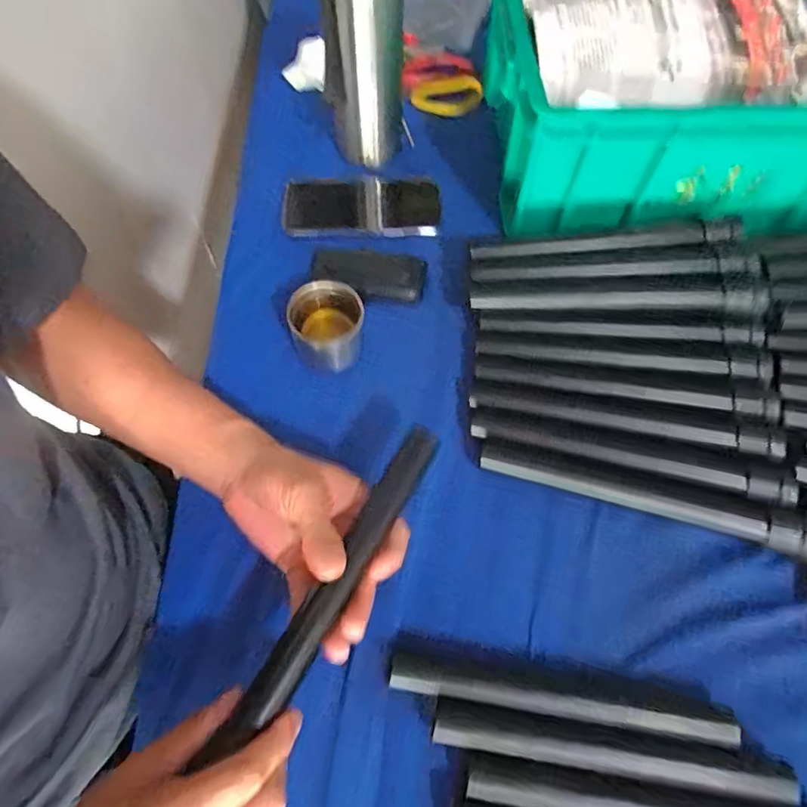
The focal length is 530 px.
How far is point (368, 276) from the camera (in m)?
0.499
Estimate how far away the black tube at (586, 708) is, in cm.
34.9
